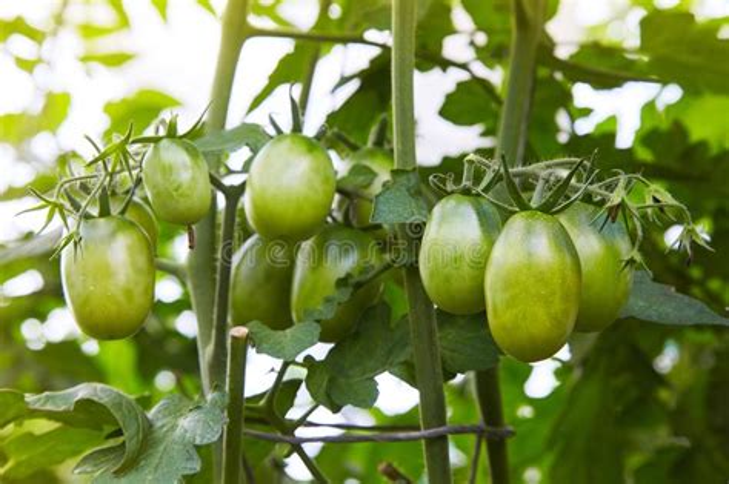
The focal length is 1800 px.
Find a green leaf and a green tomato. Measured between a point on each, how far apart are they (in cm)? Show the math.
Green leaf: pixel (108, 403), depth ≈ 82.5 cm
Green tomato: pixel (532, 286), depth ≈ 75.8 cm
Difference across the image ≈ 19.6 cm
Depth difference = 82.5 - 75.8 = 6.7 cm
Straight-line distance = sqrt(difference across the image^2 + depth difference^2) = sqrt(19.6^2 + 6.7^2) = 20.7 cm
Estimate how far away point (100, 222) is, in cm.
83.1
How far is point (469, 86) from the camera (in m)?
1.116
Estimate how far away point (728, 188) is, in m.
1.105
